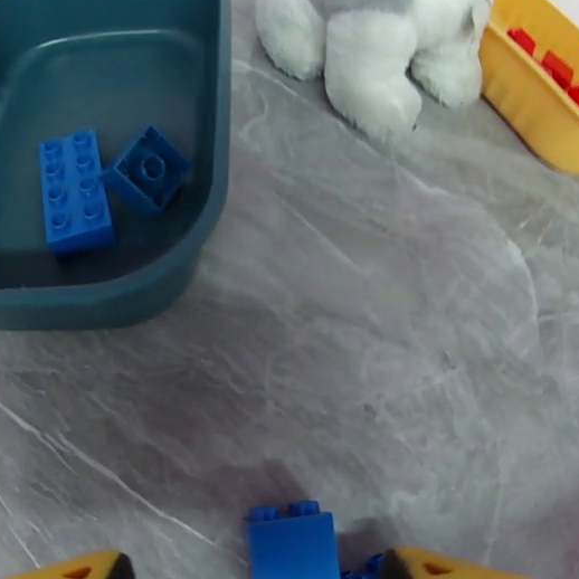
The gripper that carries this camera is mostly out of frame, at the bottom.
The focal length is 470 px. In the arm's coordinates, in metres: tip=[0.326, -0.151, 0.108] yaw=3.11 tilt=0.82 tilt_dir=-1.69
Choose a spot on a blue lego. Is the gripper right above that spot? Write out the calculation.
Blue lego: at (293, 547)
Spot straight below the gripper: (244, 540)
Error right in the picture ≈ 0.017 m
Error up in the picture ≈ -0.003 m
Picture right, in the arm's axes = (cos(yaw), sin(yaw)) = (cos(3.11), sin(3.11)) = (-1.000, 0.032)
Picture up, in the arm's axes = (-sin(yaw), cos(yaw)) = (-0.032, -1.000)
Move = error right × picture right + error up × picture up = 0.017 × (-1.000, 0.032) + (-0.003) × (-0.032, -1.000) = (-0.017, 0.004) m
New position = tip + move = (0.326, -0.151) + (-0.017, 0.004) = (0.309, -0.147) m
Length of the move = √((-0.017)² + 0.004²) = 0.017 m
Lined up (within 0.02 m)? 0.017 < 0.02, so yes
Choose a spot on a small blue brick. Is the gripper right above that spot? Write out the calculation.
Small blue brick: at (150, 169)
Spot straight below the gripper: (244, 540)
Error right in the picture ≈ -0.049 m
Error up in the picture ≈ 0.165 m
Picture right, in the arm's axes = (cos(yaw), sin(yaw)) = (cos(3.11), sin(3.11)) = (-1.000, 0.032)
Picture up, in the arm's axes = (-sin(yaw), cos(yaw)) = (-0.032, -1.000)
Move = error right × picture right + error up × picture up = -0.049 × (-1.000, 0.032) + 0.165 × (-0.032, -1.000) = (0.044, -0.167) m
New position = tip + move = (0.326, -0.151) + (0.044, -0.167) = (0.370, -0.318) m
Length of the move = √(0.044² + (-0.167)²) = 0.173 m
Lined up (within 0.02 m)? 0.173 ≥ 0.02, so no
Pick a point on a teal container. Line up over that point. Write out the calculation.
Teal container: at (50, 63)
Spot straight below the gripper: (244, 540)
Error right in the picture ≈ -0.139 m
Error up in the picture ≈ 0.278 m
Picture right, in the arm's axes = (cos(yaw), sin(yaw)) = (cos(3.11), sin(3.11)) = (-1.000, 0.032)
Picture up, in the arm's axes = (-sin(yaw), cos(yaw)) = (-0.032, -1.000)
Move = error right × picture right + error up × picture up = -0.139 × (-1.000, 0.032) + 0.278 × (-0.032, -1.000) = (0.130, -0.282) m
New position = tip + move = (0.326, -0.151) + (0.130, -0.282) = (0.456, -0.433) m
Length of the move = √(0.130² + (-0.282)²) = 0.311 m
Lined up before moving (within 0.02 m)? 0.311 ≥ 0.02, so no
